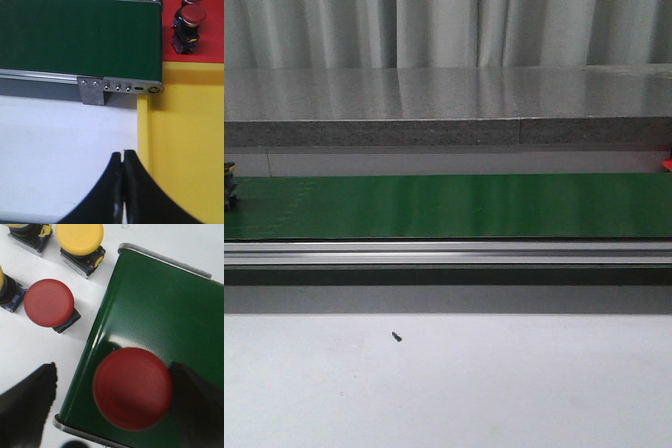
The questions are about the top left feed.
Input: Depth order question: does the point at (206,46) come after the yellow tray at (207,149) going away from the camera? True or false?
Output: True.
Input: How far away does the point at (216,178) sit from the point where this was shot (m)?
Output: I'd say 0.302 m.
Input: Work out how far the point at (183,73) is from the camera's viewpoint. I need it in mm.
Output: The camera is 354 mm from the point at (183,73).
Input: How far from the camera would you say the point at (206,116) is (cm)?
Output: It's about 34.3 cm away.
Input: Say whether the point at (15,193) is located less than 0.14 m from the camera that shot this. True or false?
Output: False.
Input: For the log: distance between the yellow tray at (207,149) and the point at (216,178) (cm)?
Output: Estimated: 3.9 cm.
